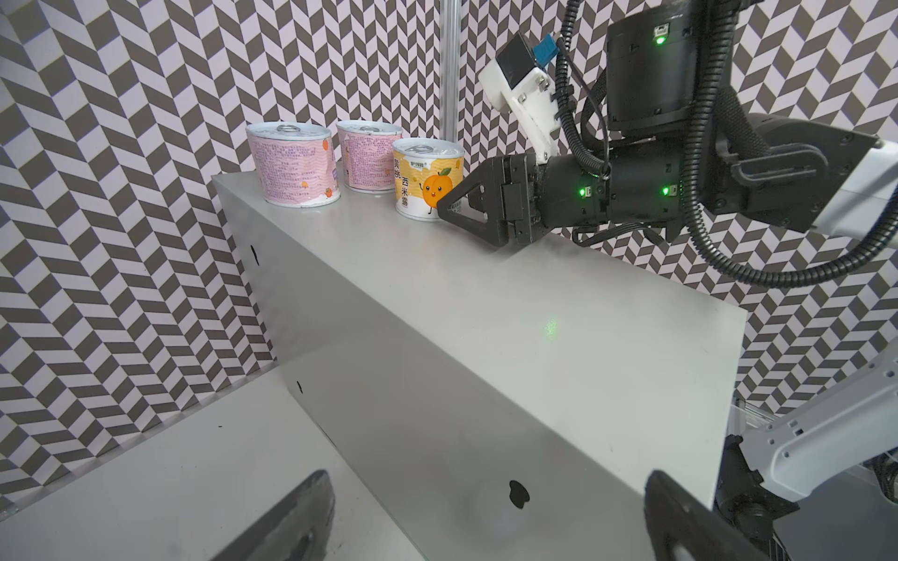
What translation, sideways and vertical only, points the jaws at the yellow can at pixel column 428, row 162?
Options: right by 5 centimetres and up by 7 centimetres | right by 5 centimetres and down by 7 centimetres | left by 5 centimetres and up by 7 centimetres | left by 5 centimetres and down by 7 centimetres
left by 5 centimetres and up by 7 centimetres
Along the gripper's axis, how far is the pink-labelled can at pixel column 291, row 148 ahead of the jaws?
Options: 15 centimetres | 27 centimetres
27 centimetres
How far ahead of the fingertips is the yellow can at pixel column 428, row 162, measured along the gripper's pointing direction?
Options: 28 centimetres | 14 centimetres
28 centimetres
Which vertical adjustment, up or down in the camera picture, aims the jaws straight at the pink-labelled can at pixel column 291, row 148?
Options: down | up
up
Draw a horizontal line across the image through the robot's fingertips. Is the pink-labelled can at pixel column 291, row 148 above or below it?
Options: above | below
above
